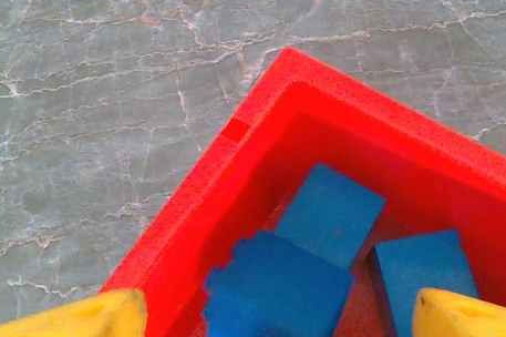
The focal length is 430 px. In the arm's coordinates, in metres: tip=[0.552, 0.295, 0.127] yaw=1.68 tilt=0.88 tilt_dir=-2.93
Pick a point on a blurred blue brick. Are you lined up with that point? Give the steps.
Blurred blue brick: at (277, 312)
Where the gripper would land, going straight down: (298, 320)
Offset right in the image ≈ -0.007 m
Offset up in the image ≈ 0.003 m
Image right, in the arm's axes = (cos(yaw), sin(yaw)) = (cos(1.68), sin(1.68)) = (-0.109, 0.994)
Image up, in the arm's axes = (-sin(yaw), cos(yaw)) = (-0.994, -0.109)
Move = offset right × image right + offset up × image up = -0.007 × (-0.109, 0.994) + 0.003 × (-0.994, -0.109) = (-0.002, -0.007) m
New position = tip + move = (0.552, 0.295) + (-0.002, -0.007) = (0.550, 0.288) m
Length of the move = √((-0.002)² + (-0.007)²) = 0.007 m
Lined up (within 0.02 m)? 0.007 < 0.02, so yes
